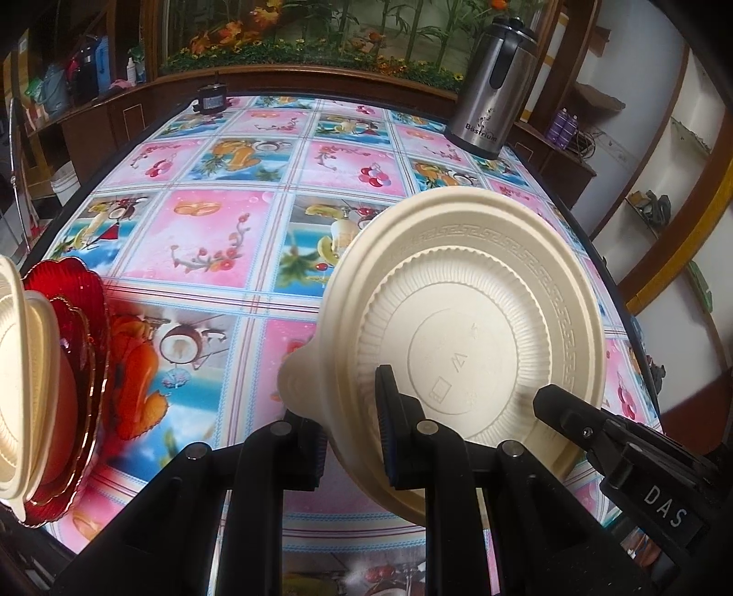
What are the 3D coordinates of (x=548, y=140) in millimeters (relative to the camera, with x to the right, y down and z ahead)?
(1026, -839, 1034)

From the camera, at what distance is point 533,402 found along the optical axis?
4.65 inches

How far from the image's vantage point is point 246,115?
418mm

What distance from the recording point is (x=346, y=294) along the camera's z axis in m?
0.095

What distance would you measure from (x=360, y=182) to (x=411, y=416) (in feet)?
0.950

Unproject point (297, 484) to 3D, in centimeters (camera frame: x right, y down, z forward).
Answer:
(-1.5, 5.2, 6.7)

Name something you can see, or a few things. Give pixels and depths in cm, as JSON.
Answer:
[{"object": "tablecloth", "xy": [219, 238], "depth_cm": 23.1}]

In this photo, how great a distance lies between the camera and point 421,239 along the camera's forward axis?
4.93 inches

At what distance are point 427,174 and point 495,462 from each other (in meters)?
0.382

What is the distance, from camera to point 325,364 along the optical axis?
0.088 metres

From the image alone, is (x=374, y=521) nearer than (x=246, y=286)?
Yes

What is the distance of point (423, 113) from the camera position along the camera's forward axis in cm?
54.8

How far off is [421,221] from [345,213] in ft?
0.579

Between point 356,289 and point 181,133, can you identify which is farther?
point 181,133

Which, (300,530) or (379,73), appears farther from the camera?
(379,73)

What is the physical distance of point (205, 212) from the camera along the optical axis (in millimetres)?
247

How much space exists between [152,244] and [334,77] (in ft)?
3.828

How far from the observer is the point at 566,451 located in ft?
0.299
